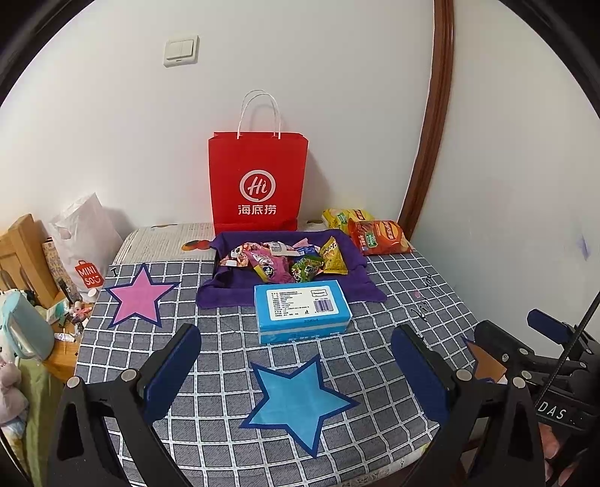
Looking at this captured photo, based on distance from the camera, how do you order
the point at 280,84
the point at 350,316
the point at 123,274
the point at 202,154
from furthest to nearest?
the point at 202,154 → the point at 280,84 → the point at 123,274 → the point at 350,316

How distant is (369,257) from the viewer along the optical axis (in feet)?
1.954

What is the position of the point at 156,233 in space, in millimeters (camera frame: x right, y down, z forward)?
(-404, -78, 577)

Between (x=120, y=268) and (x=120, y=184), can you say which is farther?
(x=120, y=184)

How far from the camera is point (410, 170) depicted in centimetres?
72.5

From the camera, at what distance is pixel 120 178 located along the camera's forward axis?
1.602 feet

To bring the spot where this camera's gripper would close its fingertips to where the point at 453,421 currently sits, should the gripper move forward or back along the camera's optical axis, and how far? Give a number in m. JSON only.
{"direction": "back", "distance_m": 0.086}

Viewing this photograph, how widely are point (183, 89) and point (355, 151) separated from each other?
526mm

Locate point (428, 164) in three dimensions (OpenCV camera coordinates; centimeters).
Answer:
(47.1, -34.0, 67.0)

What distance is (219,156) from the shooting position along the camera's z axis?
0.446 m

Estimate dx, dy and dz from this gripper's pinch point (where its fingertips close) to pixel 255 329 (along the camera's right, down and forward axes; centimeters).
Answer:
(-7.2, 8.7, 25.8)

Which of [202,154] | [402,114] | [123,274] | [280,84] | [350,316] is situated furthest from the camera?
[402,114]

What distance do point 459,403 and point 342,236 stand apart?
0.563 meters

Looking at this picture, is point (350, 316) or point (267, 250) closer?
point (350, 316)

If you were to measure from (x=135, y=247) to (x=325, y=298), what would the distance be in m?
0.515

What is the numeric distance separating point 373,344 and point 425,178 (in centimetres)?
63.9

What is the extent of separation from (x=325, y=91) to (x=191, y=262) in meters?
0.566

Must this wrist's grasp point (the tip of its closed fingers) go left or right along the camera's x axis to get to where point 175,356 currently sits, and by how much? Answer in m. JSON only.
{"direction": "left", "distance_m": 0.049}

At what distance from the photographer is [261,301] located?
0.370 m

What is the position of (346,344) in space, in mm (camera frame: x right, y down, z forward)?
(89, 149, 383)

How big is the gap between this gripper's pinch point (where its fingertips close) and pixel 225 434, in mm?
243

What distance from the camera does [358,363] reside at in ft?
1.161

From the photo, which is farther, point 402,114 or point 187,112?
point 402,114

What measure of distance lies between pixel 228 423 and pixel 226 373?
0.084 metres

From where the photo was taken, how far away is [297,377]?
327 millimetres

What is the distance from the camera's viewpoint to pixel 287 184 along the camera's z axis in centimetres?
53.0

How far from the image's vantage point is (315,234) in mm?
605
